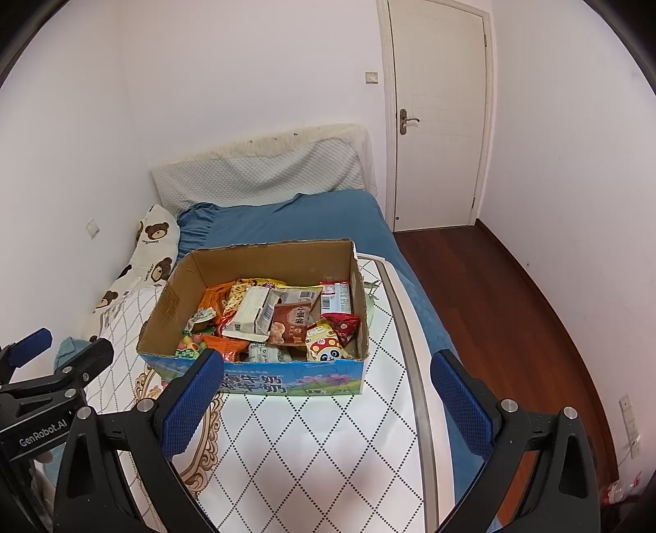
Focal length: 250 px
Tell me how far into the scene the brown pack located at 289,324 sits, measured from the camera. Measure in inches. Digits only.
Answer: 15
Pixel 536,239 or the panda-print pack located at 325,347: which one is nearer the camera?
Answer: panda-print pack located at 325,347
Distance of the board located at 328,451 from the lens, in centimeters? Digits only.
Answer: 28
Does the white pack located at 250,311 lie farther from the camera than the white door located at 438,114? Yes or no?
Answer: no
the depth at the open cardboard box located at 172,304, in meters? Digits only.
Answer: 0.39
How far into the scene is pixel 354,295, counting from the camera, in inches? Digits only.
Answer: 17
